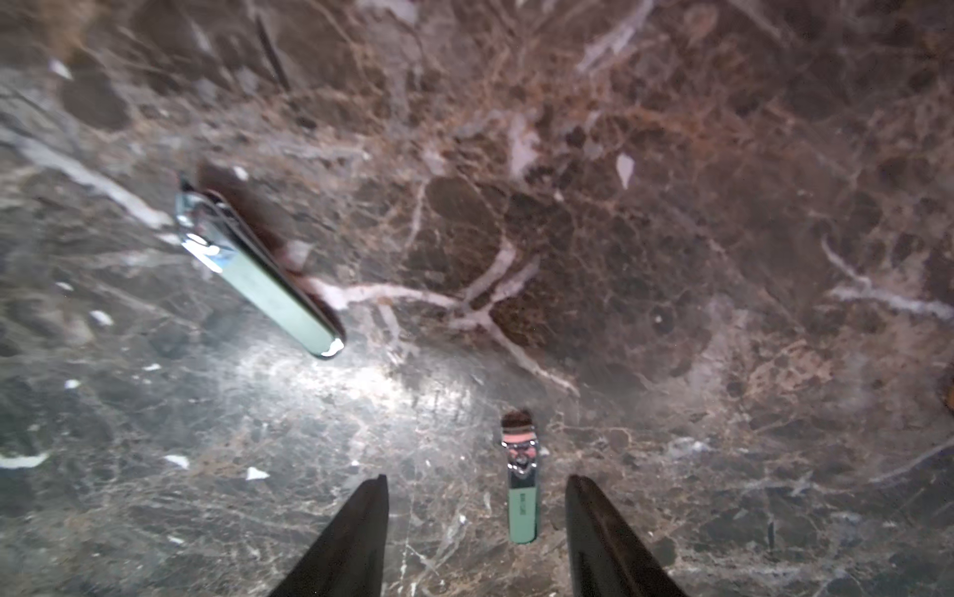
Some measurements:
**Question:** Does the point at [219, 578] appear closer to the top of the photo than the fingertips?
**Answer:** No

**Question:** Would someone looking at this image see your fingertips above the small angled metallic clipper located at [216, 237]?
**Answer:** No

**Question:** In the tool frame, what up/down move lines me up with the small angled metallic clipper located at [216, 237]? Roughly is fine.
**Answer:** Up by 0.06 m

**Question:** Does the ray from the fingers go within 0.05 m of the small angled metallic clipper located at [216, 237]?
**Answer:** No

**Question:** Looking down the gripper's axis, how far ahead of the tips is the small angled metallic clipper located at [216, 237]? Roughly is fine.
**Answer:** 0.03 m

